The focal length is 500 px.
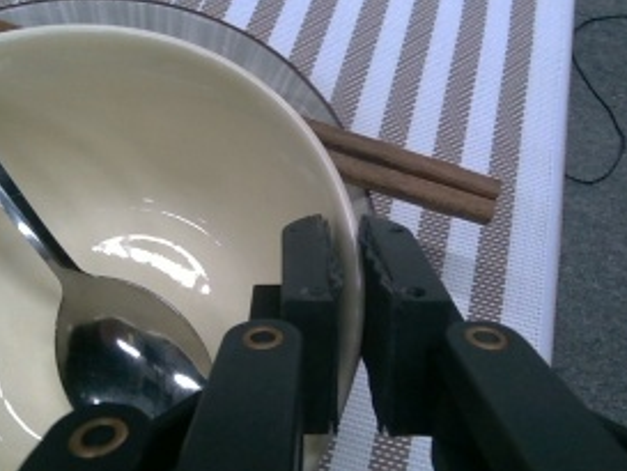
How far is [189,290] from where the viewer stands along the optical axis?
0.148 m

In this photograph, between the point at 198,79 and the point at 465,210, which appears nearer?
the point at 198,79

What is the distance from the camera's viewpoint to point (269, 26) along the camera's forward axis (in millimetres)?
218

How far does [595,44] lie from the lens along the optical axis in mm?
1126

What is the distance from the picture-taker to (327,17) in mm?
223

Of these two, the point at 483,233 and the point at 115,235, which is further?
the point at 483,233

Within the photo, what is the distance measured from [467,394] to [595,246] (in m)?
0.996

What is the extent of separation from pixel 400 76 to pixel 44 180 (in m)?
0.146

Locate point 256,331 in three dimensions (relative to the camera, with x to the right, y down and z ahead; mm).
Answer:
(-8, 13, 70)

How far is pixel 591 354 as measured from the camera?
0.846 m

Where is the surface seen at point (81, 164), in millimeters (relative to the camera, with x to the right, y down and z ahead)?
(-64, -20, 136)

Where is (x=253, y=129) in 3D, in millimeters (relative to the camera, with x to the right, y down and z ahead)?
(-13, -23, 109)

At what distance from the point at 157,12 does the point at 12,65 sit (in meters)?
0.089

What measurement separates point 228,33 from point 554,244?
142mm

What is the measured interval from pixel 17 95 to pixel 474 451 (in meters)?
0.112

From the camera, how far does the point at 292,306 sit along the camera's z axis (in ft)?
0.243

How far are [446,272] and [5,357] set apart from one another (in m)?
0.139

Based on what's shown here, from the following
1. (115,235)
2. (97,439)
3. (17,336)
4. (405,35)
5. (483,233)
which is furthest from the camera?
(405,35)

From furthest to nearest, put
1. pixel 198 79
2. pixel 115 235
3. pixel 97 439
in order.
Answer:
pixel 115 235 > pixel 198 79 > pixel 97 439

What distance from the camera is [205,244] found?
151 mm

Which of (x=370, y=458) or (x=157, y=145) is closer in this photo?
(x=157, y=145)

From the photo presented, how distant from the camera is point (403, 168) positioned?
0.492 feet

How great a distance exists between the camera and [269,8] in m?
0.222
